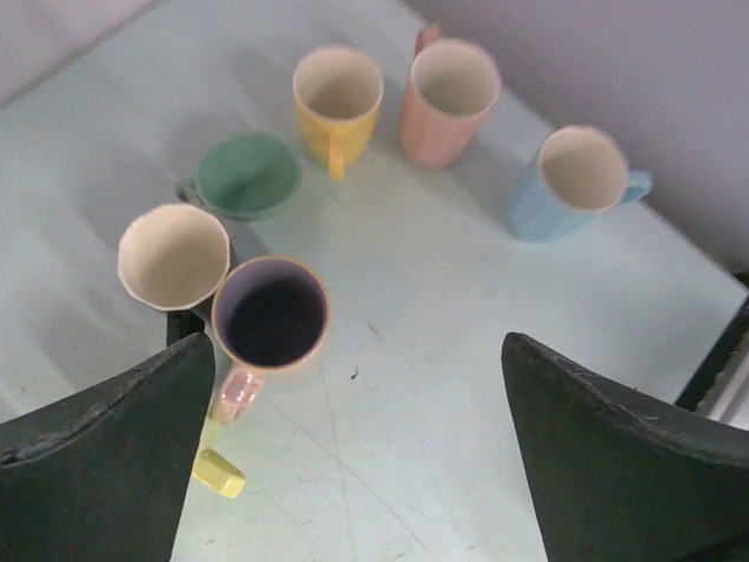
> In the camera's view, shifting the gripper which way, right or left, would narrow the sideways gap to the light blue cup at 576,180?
right
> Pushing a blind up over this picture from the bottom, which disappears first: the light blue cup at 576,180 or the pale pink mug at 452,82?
the light blue cup
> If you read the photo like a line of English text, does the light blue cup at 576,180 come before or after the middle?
after
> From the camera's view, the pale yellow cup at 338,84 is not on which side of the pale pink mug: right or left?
right
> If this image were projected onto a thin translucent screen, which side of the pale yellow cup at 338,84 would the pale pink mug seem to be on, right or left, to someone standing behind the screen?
left
